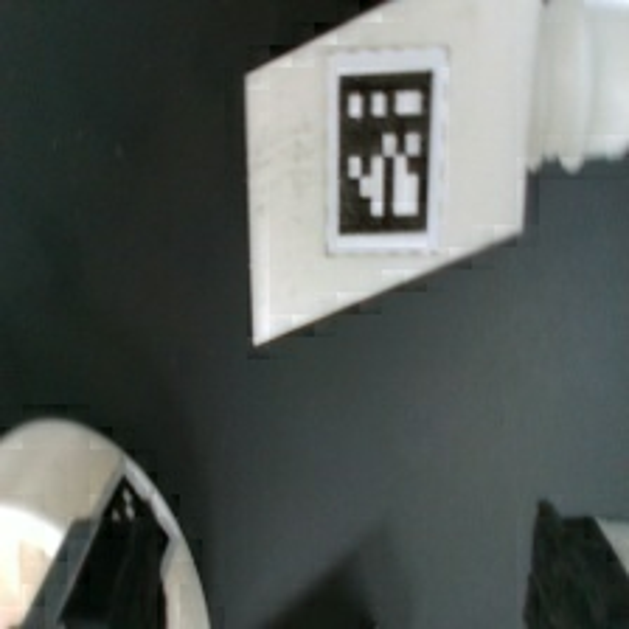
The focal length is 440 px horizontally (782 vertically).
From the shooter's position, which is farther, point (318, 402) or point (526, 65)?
point (318, 402)

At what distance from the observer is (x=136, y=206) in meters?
0.138

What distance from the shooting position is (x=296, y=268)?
0.102m

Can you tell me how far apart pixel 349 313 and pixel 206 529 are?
0.223 ft

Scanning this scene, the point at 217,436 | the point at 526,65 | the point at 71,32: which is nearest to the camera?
the point at 526,65

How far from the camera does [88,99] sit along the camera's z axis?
0.438 feet

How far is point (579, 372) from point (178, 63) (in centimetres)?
13.3

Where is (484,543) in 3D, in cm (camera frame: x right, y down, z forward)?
(5.6, 4.5, 15.2)

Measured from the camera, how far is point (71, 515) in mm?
129

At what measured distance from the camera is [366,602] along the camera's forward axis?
0.521ft

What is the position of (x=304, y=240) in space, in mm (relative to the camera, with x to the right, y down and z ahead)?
(-3, -9, 101)

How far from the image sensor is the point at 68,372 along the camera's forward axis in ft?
0.492

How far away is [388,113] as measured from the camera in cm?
9.5

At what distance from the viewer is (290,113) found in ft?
0.316

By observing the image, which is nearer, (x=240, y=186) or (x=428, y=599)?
(x=240, y=186)

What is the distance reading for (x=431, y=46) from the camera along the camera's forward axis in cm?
9.2

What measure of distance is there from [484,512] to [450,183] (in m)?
0.080

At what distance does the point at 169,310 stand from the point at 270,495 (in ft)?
0.161

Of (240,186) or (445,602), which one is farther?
(445,602)

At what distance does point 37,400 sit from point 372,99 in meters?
0.129

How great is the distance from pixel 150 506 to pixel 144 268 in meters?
0.046

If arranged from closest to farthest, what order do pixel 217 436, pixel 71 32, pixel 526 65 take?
pixel 526 65 < pixel 71 32 < pixel 217 436

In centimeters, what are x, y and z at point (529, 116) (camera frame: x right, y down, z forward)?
(4.4, -2.3, 9.4)
